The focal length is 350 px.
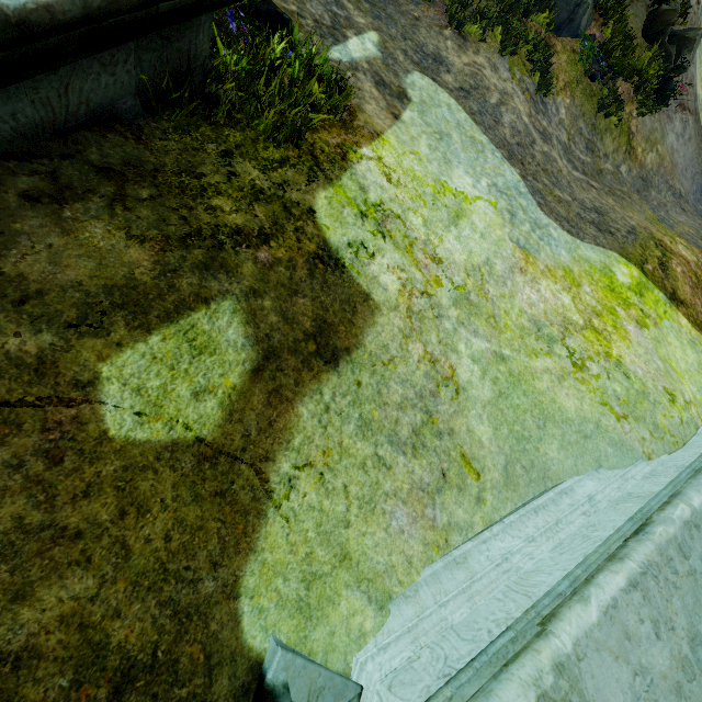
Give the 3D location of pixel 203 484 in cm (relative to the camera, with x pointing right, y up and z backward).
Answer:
(-76, -69, -181)

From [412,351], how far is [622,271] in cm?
508

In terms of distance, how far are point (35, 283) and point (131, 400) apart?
672 mm

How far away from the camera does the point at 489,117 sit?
6301 millimetres

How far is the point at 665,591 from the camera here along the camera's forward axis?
182cm

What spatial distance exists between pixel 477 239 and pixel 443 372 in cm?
211

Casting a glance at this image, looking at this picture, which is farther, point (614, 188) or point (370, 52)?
point (614, 188)

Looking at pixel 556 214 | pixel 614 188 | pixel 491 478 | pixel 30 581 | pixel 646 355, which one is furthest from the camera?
pixel 614 188

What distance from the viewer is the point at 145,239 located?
1960 millimetres

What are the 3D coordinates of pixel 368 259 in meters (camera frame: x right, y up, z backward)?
(0.15, 0.82, -3.13)

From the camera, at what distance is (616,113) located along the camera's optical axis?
9.41 m

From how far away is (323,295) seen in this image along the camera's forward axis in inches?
105

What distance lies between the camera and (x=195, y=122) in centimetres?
256

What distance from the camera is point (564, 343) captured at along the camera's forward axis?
4102 millimetres

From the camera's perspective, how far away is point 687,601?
1875 millimetres

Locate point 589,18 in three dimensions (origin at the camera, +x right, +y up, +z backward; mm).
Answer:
(6170, 8610, -9078)

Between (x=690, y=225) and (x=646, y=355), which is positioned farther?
(x=690, y=225)

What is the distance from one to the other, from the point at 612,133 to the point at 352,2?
8315 mm

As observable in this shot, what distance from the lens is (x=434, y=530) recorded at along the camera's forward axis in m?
2.43

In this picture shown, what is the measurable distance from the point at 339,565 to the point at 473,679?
2.88ft

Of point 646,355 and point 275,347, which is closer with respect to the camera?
point 275,347

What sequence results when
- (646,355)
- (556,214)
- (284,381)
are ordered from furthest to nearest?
(556,214)
(646,355)
(284,381)

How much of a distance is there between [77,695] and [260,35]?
5010 millimetres
